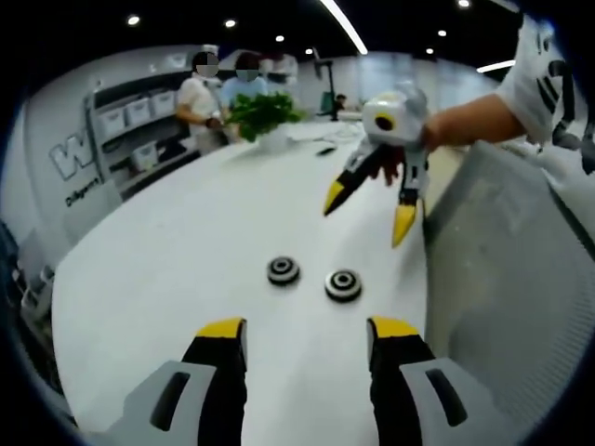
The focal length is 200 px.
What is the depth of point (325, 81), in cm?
406.2
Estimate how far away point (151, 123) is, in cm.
161.9
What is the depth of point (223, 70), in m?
1.964
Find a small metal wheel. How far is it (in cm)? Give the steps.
Position in the image: (344, 282)
Edges: (325, 286), (362, 286)
Span in the image = 362 - 325 = 37 px
Actual span ≈ 4.2 cm
Distance = focal length · actual span / span in the image = 200 · 4.2 / 37 = 22.7 cm
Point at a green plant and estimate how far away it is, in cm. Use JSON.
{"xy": [258, 115], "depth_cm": 73.7}
